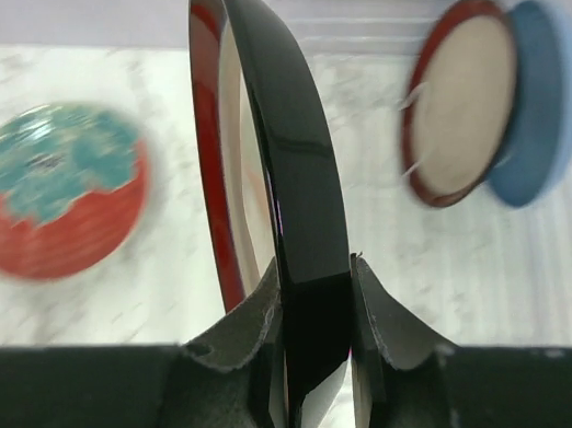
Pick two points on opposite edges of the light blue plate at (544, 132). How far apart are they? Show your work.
Real size ≈ 16.9 cm
Edge pixels: (528, 202), (555, 2)
Apparent size = sqrt((555 - 528)^2 + (202 - 2)^2) = 202 px
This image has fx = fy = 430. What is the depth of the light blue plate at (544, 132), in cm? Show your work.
Depth = focal length * real size / apparent size = 430 * 16.9 / 202 = 36.0 cm
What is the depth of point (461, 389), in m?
0.04
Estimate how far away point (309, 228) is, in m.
0.11
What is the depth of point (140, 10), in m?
0.49
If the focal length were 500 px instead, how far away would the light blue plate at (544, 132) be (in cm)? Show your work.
Depth = focal length * real size / apparent size = 500 * 16.9 / 202 = 41.8 cm
